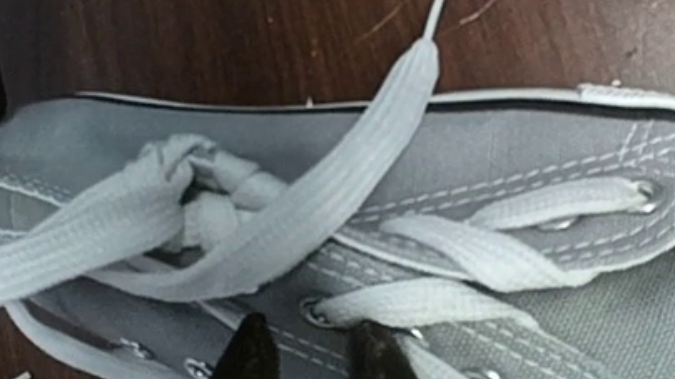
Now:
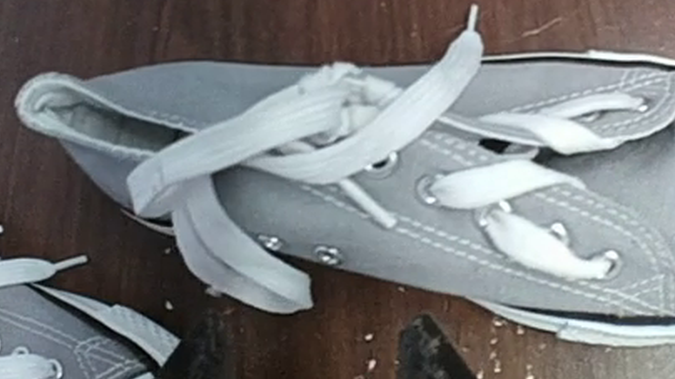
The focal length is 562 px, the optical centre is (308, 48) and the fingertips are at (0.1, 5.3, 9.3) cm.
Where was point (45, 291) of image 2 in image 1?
out of view
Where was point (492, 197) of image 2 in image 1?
[401, 321]
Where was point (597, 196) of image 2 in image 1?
[554, 341]
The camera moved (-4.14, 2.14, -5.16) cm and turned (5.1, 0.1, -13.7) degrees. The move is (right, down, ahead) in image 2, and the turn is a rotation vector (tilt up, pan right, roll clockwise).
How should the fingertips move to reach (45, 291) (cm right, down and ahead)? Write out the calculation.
Same point in image 1: out of view, so can't triangulate
Depth ≈ 18.6 cm
Right of the camera ≈ -10.1 cm
Down from the camera ≈ 9.3 cm
Offset = (right, down, depth) - fingertips = (-10.1, 9.3, 18.6) - (0.1, 5.3, 9.3) = (-10.2, 4.0, 9.3) cm
Between the fingers? no
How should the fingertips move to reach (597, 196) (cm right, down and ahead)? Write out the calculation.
Same point in image 1: (554, 341)
Lens distortion: noticeable, but triangulation still works here
Without the rotation = (554, 341) rotated by (-5.1, -0.1, 13.7) degrees = (480, 461)
Parallax in y = 461 - 196 = 265 px
Pixels from centre = 461 - 48 = 413 px
Depth = (focal length * move down - pixels from centre * move ahead) / parallax = (562 * 2.14 - 413 * (-5.16)) / 265 = (1202.68 - (-2131.08)) / 265 = 3333.76 / 265 = 12.6 cm
Right of the camera ≈ 7.3 cm
Down from the camera ≈ 3.7 cm
Offset = (right, down, depth) - fingertips = (7.3, 3.7, 12.6) - (0.1, 5.3, 9.3) = (7.2, -1.6, 3.3) cm
Between the fingers? no
